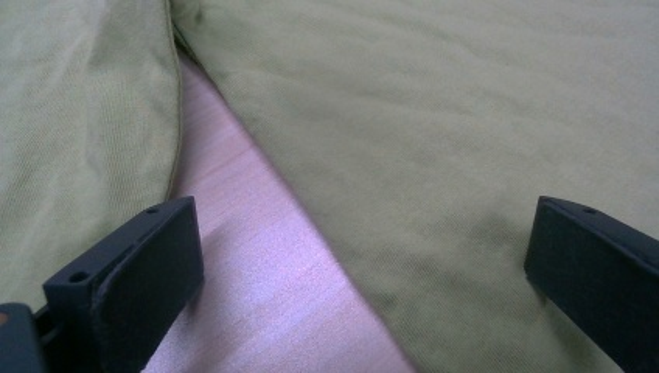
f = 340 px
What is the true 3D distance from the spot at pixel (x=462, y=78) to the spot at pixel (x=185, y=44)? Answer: 0.110 m
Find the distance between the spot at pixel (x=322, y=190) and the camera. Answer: 0.108 m
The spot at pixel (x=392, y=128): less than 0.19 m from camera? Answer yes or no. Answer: yes
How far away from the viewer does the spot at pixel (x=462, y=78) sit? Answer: 0.130 m
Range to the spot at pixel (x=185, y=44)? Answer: 0.134 m
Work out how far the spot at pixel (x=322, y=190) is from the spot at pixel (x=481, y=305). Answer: 0.056 m
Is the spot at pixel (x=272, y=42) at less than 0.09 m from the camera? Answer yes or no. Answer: no
